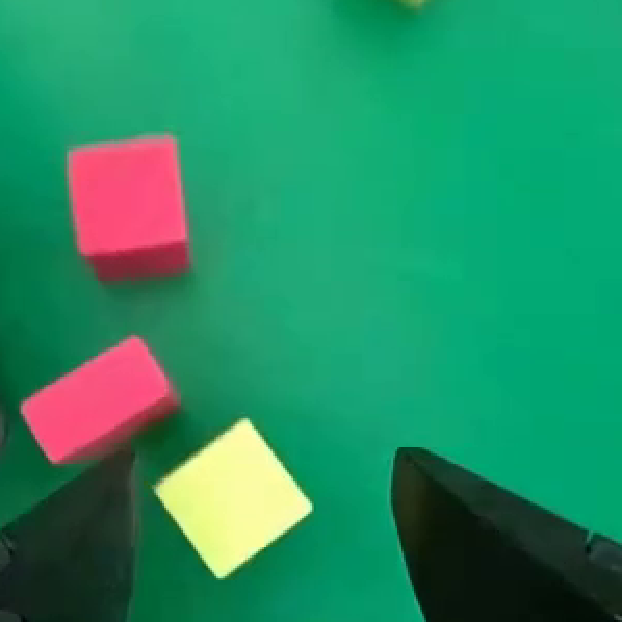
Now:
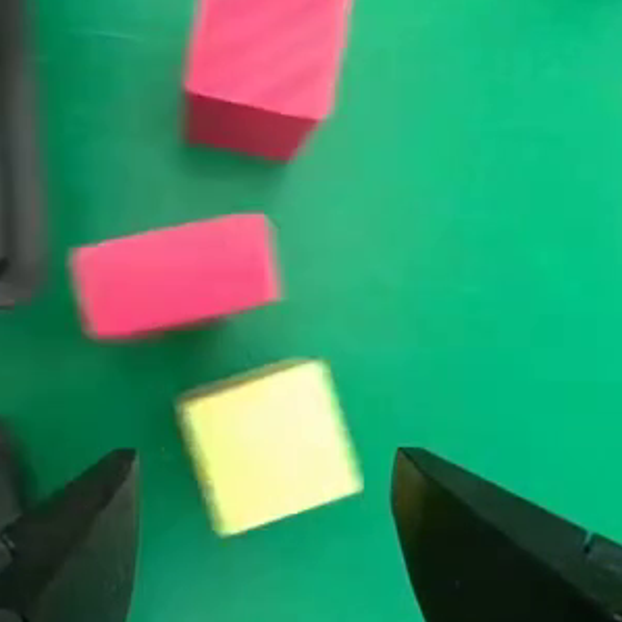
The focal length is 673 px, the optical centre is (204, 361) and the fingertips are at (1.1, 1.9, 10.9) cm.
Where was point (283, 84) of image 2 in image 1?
[148, 224]
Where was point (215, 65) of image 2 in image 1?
[95, 228]
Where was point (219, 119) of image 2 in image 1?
[116, 263]
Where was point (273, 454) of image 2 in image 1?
[235, 503]
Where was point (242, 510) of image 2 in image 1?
[226, 558]
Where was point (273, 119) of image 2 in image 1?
[154, 249]
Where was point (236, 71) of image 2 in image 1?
[111, 227]
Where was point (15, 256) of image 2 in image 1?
out of view
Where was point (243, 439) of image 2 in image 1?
[210, 501]
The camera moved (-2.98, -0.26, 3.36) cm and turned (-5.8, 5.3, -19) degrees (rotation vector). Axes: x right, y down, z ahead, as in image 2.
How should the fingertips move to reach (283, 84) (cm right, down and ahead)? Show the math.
Match in image 1: (148, 224)
Lens distortion: small
With the camera's turn undone = (148, 224) rotated by (5.8, -5.3, 19) degrees = (145, 129)
Shift in x = 145 - 283 = -138 px
Pixels from centre = 145 - 204 = -59 px
Depth = (focal length * move right - pixels from centre * move ahead) / shift = (673 * (-2.98) - (-59) * 3.36) / (-138) = (-2005.54 - (-198.24)) / (-138) = -1807.3 / (-138) = 13.1 cm
Right of the camera = (x - centre x) * depth / focal length = (283 - 204) * 13.1 / 673 = 1.5 cm
Down from the camera = (y - centre y) * depth / focal length = (84 - 361) * 13.1 / 673 = -5.4 cm
From the fingertips = (right, down, depth) - fingertips = (1.5, -5.4, 13.1) - (1.1, 1.9, 10.9) = (0.4, -7.3, 2.2) cm
If I closed now, would that point be between the fingertips? no
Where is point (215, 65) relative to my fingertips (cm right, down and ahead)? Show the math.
Match in image 1: (95, 228)
Lens distortion: small
With the camera's turn undone = (95, 228) rotated by (5.8, -5.3, 19) degrees = (91, 113)
Shift in x = 91 - 215 = -124 px
Pixels from centre = 91 - 204 = -113 px
Depth = (focal length * move right - pixels from centre * move ahead) / shift = (673 * (-2.98) - (-113) * 3.36) / (-124) = (-2005.54 - (-379.68)) / (-124) = -1625.86 / (-124) = 13.1 cm
Right of the camera = (x - centre x) * depth / focal length = (215 - 204) * 13.1 / 673 = 0.2 cm
Down from the camera = (y - centre y) * depth / focal length = (65 - 361) * 13.1 / 673 = -5.8 cm
From the fingertips = (right, down, depth) - fingertips = (0.2, -5.8, 13.1) - (1.1, 1.9, 10.9) = (-0.9, -7.7, 2.2) cm
If I closed now, would that point be between the fingertips? no
